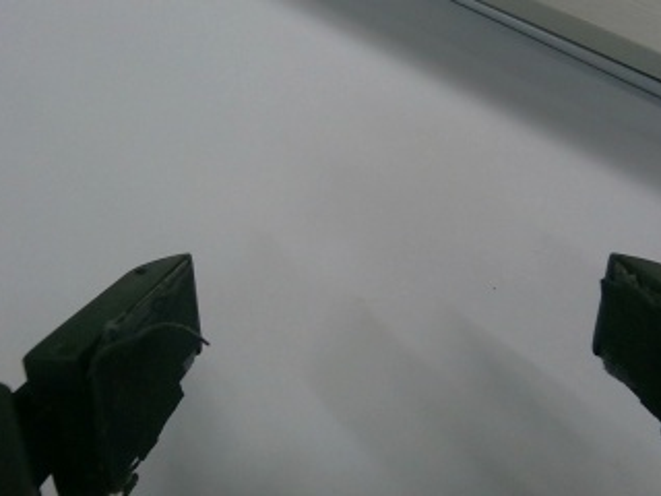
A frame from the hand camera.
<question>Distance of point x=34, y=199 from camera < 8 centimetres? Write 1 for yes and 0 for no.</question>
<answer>0</answer>
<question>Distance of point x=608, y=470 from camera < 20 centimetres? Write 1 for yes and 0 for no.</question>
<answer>1</answer>
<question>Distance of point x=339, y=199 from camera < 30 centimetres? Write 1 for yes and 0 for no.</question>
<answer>1</answer>
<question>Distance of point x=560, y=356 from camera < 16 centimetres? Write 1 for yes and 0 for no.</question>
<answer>1</answer>
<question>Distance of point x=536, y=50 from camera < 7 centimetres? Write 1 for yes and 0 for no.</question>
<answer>0</answer>
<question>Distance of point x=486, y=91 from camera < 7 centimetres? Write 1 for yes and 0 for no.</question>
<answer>0</answer>
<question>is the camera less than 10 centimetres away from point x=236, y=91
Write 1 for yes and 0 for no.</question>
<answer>0</answer>
